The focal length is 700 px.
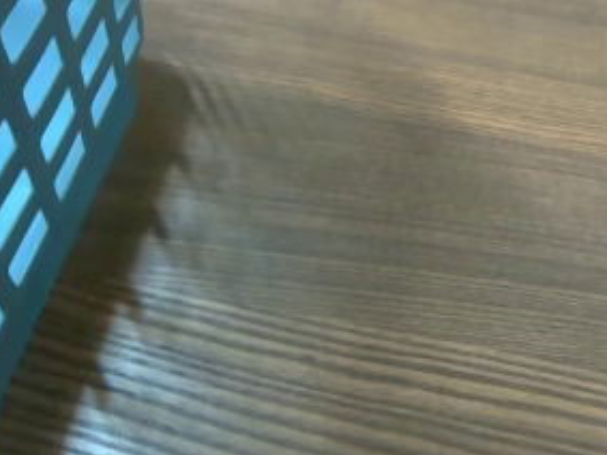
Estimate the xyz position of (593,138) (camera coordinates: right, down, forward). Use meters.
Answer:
(0.149, -0.046, 0.342)

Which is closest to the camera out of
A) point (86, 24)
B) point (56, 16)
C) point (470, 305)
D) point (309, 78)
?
point (56, 16)

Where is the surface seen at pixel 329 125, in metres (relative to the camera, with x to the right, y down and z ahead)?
(0.014, -0.050, 0.351)

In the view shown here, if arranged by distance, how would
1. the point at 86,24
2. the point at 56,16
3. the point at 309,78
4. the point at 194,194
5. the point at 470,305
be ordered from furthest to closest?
the point at 309,78, the point at 194,194, the point at 470,305, the point at 86,24, the point at 56,16

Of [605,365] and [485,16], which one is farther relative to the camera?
[485,16]

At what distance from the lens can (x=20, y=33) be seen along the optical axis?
22.1 cm

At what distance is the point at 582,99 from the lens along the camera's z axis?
1.171 ft

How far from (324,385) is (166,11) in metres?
0.234

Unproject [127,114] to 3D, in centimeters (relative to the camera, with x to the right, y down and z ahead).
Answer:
(-7.7, -5.0, 33.4)

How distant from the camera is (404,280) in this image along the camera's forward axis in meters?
0.299

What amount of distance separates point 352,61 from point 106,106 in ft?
0.446

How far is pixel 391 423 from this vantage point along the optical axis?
264 millimetres

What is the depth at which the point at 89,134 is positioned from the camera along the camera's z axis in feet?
0.945

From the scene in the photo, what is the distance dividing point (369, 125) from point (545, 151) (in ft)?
0.294

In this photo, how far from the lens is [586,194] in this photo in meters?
0.321

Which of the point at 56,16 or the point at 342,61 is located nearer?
the point at 56,16

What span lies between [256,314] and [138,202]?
0.079 metres

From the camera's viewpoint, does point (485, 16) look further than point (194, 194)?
Yes

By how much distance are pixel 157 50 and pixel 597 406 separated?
0.279 m

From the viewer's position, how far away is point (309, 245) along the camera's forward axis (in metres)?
0.311

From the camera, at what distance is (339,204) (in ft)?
1.060

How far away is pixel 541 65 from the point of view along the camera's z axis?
372 mm
